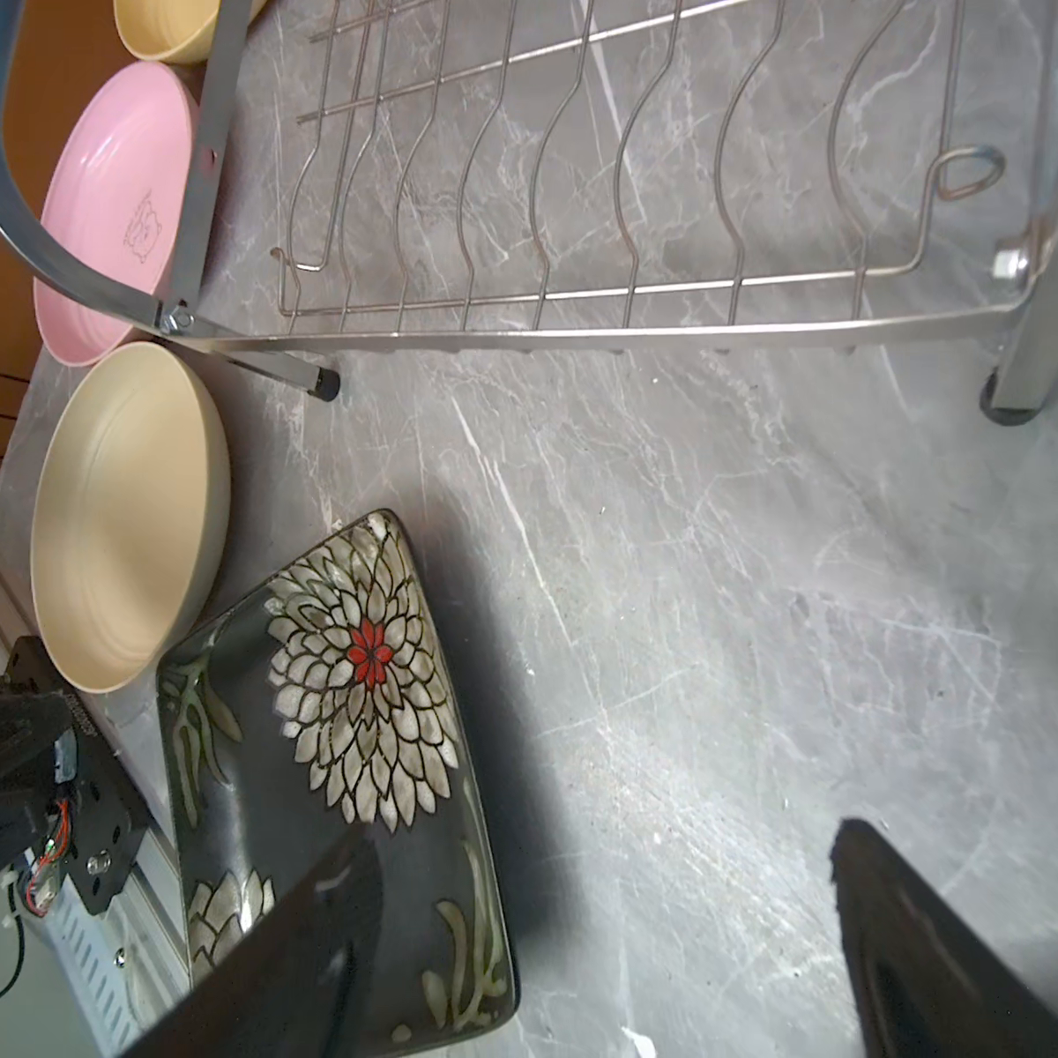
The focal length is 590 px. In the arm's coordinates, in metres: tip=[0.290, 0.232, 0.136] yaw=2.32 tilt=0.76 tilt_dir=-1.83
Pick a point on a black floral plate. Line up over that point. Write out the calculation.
Black floral plate: at (313, 736)
Spot straight below the gripper: (764, 720)
Offset right in the image ≈ -0.204 m
Offset up in the image ≈ -0.018 m
Image right, in the arm's axes = (cos(yaw), sin(yaw)) = (cos(2.32), sin(2.32)) = (-0.681, 0.732)
Image up, in the arm's axes = (-sin(yaw), cos(yaw)) = (-0.732, -0.681)
Move = offset right * image right + offset up * image up = -0.204 * (-0.681, 0.732) + (-0.018) * (-0.732, -0.681) = (0.152, -0.137) m
New position = tip + move = (0.290, 0.232) + (0.152, -0.137) = (0.442, 0.095) m
Length of the move = sqrt(0.152^2 + (-0.137)^2) = 0.205 m
Lined up already (within 0.02 m)? 0.205 >= 0.02, so no
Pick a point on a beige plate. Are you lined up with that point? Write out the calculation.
Beige plate: at (130, 504)
Spot straight below the gripper: (764, 720)
Offset right in the image ≈ -0.416 m
Offset up in the image ≈ 0.103 m
Image right, in the arm's axes = (cos(yaw), sin(yaw)) = (cos(2.32), sin(2.32)) = (-0.681, 0.732)
Image up, in the arm's axes = (-sin(yaw), cos(yaw)) = (-0.732, -0.681)
Move = offset right * image right + offset up * image up = -0.416 * (-0.681, 0.732) + 0.103 * (-0.732, -0.681) = (0.208, -0.375) m
New position = tip + move = (0.290, 0.232) + (0.208, -0.375) = (0.498, -0.143) m
Length of the move = sqrt(0.208^2 + (-0.375)^2) = 0.429 m
Lined up (within 0.02 m)? 0.429 >= 0.02, so no
